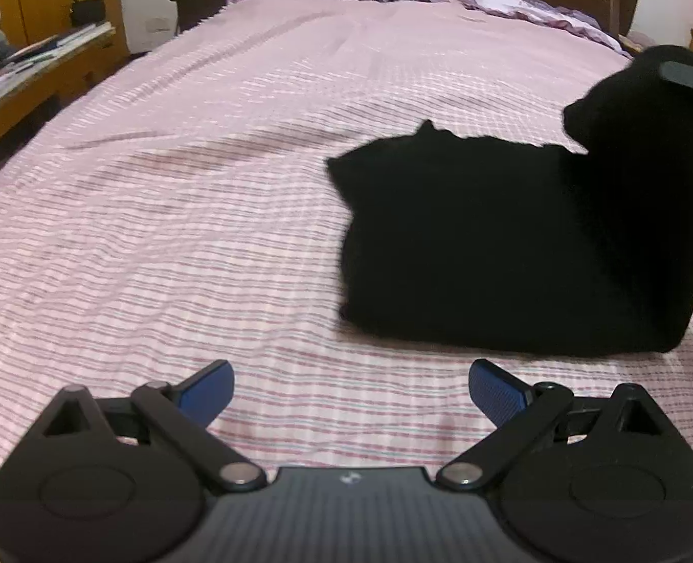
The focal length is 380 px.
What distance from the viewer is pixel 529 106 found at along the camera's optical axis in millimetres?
429

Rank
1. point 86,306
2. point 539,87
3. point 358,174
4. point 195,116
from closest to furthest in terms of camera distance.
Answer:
point 86,306, point 358,174, point 195,116, point 539,87

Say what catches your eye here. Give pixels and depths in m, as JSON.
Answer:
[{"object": "bed", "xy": [193, 186], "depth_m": 0.317}, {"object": "black garment", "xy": [525, 243], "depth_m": 0.270}]

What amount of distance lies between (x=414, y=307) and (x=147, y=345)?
0.164 meters

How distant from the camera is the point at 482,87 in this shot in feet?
1.496

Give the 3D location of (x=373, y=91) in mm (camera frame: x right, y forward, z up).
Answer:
(32, 420, 228)

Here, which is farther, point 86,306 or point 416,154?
point 416,154

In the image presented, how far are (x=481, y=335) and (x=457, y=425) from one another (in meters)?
0.060

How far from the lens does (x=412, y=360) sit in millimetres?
203

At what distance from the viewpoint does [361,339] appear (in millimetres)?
214

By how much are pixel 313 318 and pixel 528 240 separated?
175 mm

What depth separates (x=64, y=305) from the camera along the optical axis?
8.89 inches

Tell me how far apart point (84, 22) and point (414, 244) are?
89.81 inches

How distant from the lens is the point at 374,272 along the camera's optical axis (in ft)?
0.787

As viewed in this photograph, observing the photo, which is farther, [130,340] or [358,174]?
[358,174]

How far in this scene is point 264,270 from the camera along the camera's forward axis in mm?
253

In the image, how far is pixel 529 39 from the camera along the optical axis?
846 millimetres

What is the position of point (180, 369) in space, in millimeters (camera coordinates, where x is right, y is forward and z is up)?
(-95, 201, -51)
